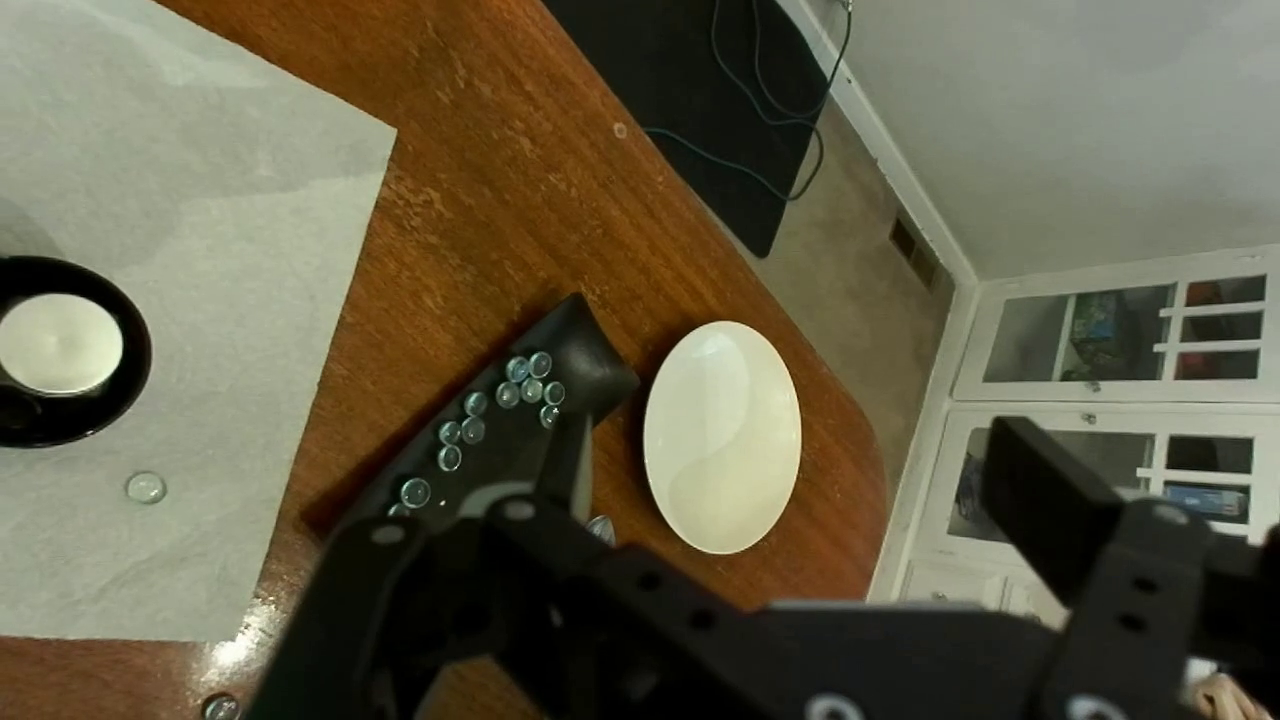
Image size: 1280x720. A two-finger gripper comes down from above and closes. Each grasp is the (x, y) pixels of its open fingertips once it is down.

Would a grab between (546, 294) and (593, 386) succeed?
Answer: No

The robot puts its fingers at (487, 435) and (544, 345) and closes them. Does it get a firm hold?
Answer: No

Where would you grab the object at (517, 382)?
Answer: [[477, 357], [543, 436]]

